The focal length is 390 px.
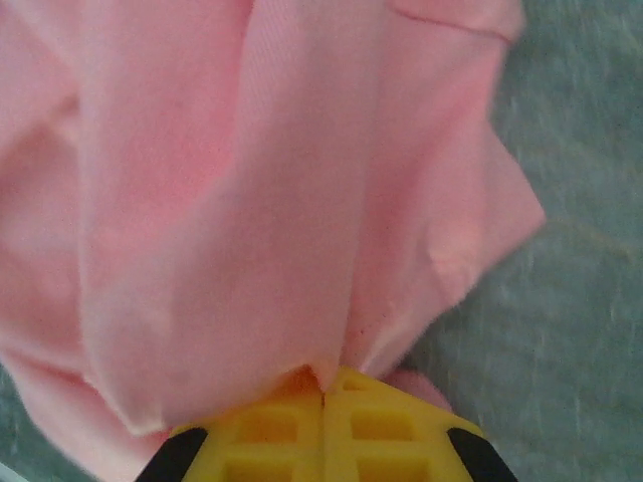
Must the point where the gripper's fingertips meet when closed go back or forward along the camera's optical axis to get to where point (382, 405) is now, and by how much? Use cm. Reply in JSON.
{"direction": "back", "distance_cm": 2.2}

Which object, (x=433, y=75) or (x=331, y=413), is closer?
(x=331, y=413)

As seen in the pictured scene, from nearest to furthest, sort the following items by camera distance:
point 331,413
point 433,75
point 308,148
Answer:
point 331,413
point 308,148
point 433,75

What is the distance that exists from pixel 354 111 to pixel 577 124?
75 mm

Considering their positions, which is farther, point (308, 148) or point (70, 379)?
point (70, 379)

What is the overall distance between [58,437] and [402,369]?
0.424ft

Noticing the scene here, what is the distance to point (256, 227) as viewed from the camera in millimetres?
85

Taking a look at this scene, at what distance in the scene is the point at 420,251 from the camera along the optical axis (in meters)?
0.12

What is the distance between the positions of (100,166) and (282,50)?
2.43 inches

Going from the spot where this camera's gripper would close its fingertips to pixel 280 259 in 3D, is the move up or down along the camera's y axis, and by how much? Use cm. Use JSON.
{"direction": "up", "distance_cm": 3.0}

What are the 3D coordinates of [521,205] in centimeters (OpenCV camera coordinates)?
(6.4, -1.0, 12.7)

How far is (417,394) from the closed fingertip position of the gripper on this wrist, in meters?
0.06

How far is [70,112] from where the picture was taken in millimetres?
134

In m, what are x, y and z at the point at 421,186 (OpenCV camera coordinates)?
(0.030, -0.016, 0.123)

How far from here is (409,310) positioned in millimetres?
126

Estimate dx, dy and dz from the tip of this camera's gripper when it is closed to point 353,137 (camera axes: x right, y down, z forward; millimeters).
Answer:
(7, -60, 5)

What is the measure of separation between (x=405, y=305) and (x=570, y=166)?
69mm

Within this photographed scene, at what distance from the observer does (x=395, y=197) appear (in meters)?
0.12

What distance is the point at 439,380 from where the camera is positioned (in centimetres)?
14.2

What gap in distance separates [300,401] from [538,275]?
0.10 metres

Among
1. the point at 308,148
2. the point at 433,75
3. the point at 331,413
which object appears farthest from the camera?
the point at 433,75

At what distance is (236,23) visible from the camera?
0.11 m

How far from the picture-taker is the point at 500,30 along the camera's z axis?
0.12 metres

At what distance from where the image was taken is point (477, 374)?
0.458 feet

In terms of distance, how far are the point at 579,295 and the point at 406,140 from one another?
78 mm

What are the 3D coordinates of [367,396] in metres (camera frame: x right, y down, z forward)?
(0.008, 0.030, 0.075)

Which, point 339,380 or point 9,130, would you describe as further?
point 9,130
